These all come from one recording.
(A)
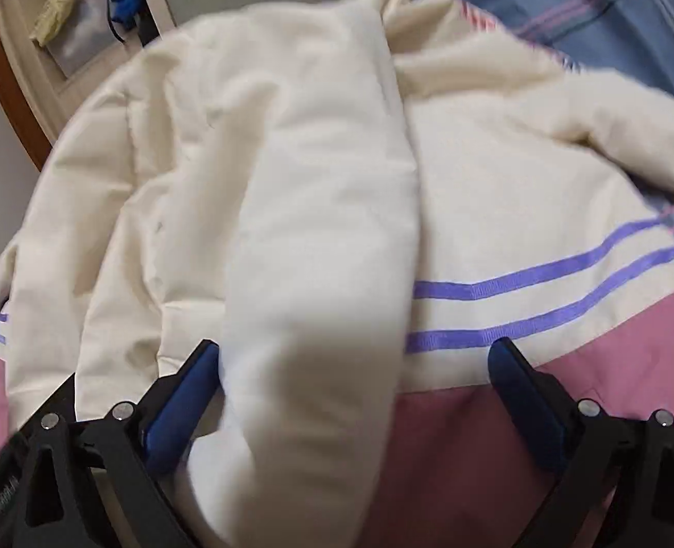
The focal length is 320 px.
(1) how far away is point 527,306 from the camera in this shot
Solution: around 107 millimeters
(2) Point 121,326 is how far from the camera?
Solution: around 118 millimeters
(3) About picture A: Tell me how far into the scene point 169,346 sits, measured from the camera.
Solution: around 114 millimeters
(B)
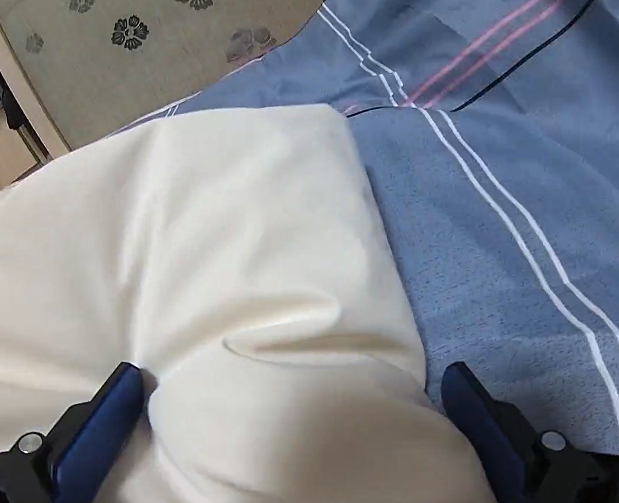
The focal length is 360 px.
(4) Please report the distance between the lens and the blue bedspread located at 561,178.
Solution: around 189 millimeters
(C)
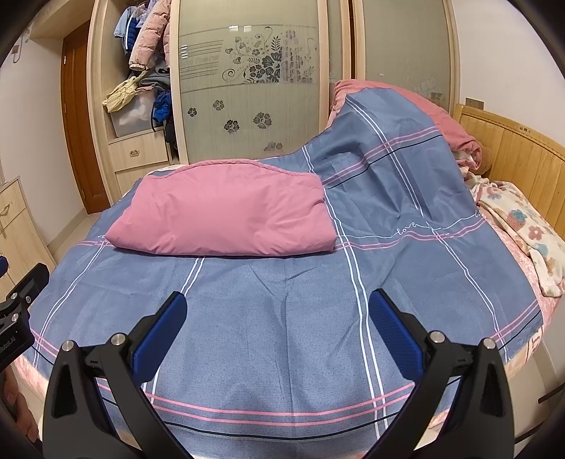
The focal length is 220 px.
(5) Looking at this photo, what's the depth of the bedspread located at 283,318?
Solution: around 325 millimeters
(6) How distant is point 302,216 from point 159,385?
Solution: around 421 millimeters
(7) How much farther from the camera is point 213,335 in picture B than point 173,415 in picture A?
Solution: 34 millimeters
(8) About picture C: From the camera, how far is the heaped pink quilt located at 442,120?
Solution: around 615 millimeters
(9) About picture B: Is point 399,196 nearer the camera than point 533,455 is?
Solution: no
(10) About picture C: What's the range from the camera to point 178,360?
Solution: around 247 millimeters
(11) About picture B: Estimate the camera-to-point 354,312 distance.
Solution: around 110 millimeters
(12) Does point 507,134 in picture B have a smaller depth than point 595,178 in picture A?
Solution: no
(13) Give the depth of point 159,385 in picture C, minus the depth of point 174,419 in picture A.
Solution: 134 millimeters
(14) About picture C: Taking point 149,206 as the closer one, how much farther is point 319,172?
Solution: around 317 millimeters
